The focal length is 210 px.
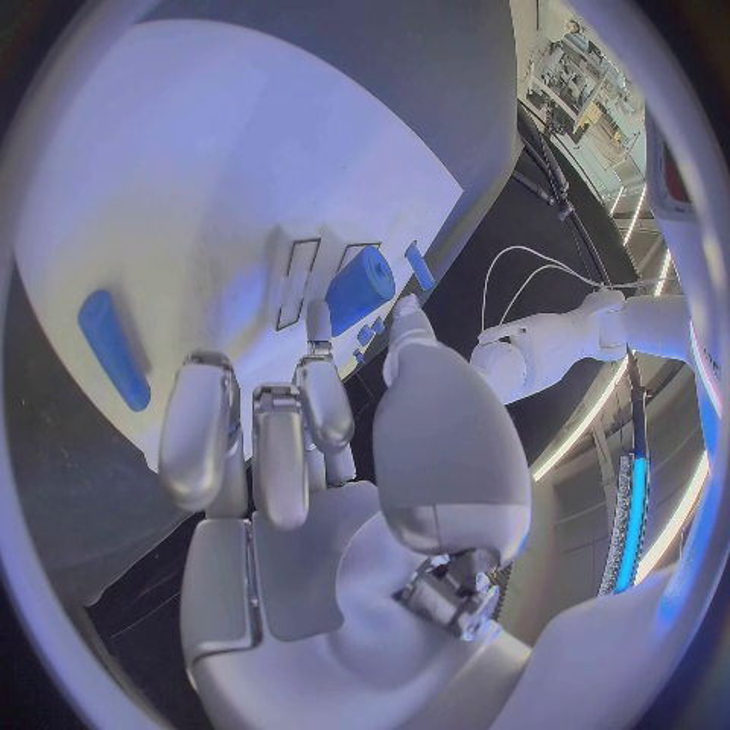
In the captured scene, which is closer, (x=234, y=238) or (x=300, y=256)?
(x=234, y=238)

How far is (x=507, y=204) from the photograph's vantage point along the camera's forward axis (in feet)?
1.554

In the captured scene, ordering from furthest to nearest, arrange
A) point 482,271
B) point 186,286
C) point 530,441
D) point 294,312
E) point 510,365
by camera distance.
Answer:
point 530,441 > point 482,271 > point 510,365 > point 294,312 > point 186,286

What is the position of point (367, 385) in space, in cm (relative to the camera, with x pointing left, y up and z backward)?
(-5.1, -9.5, -111.4)

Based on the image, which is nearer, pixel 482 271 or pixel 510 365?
pixel 510 365

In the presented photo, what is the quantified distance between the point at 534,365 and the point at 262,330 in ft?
1.242

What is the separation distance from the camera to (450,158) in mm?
155

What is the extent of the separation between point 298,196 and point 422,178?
124mm

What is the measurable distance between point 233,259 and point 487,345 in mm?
343

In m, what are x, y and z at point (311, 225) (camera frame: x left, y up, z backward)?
(0.027, 0.063, -0.105)

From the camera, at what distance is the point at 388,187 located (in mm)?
129

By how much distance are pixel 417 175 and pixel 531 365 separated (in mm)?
294

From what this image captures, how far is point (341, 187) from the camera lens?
101mm

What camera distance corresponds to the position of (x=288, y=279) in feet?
0.354

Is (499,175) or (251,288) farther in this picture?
(499,175)

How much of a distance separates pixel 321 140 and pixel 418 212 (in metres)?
0.150

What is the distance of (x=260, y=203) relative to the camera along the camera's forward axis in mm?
73

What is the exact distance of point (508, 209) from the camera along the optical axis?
0.477 metres

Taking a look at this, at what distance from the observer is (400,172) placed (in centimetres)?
12.4

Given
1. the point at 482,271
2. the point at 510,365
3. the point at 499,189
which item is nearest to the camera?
the point at 510,365

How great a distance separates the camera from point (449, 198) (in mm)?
220

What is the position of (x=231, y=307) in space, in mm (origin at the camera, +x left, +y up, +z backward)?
(70, 25, -100)

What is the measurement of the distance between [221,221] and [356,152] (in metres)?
0.075
